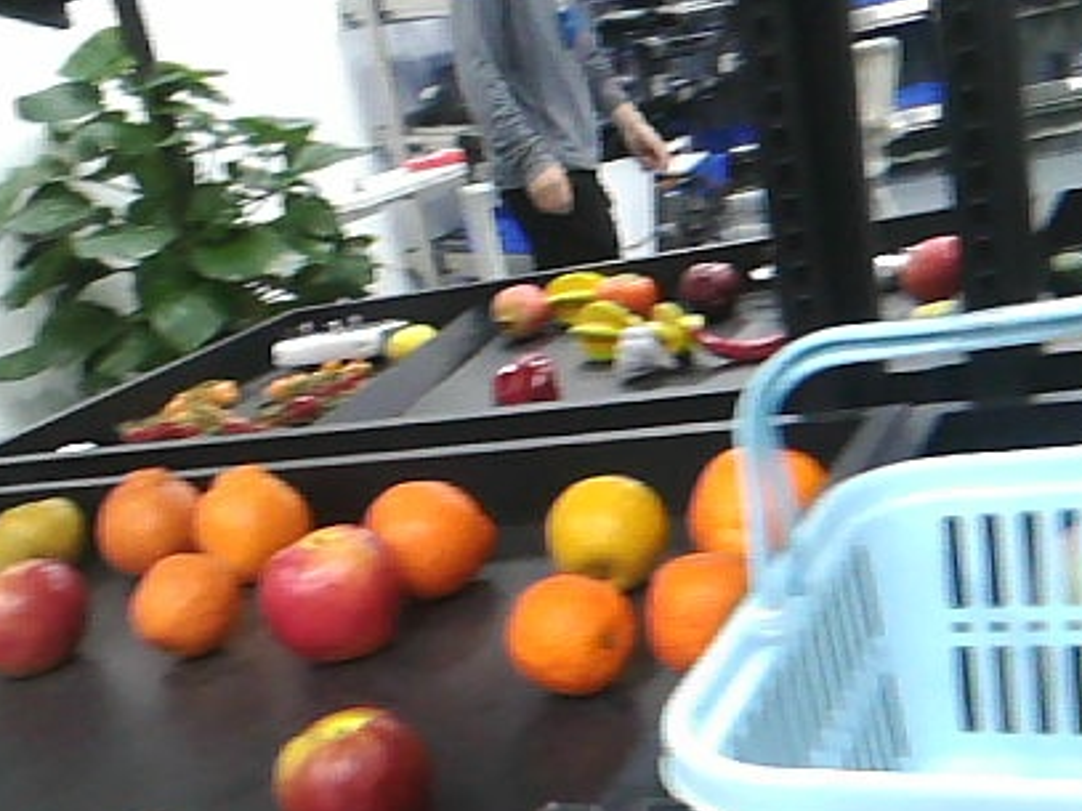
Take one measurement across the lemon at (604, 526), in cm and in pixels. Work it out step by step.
Real size ≈ 8.6 cm
Edge pixels: (548, 508), (665, 546)
Apparent size = √((665 − 548)² + (546 − 508)²) = 123 px
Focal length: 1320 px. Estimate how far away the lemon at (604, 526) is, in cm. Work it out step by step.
Distance = focal length × real size ÷ apparent size = 1320 × 8.6 ÷ 123 = 92.3 cm
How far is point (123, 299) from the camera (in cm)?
301.5
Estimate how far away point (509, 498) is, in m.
1.132
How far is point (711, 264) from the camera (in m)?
1.703
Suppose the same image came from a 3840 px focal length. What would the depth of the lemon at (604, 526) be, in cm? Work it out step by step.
Distance = focal length × real size ÷ apparent size = 3840 × 8.6 ÷ 123 = 268.5 cm
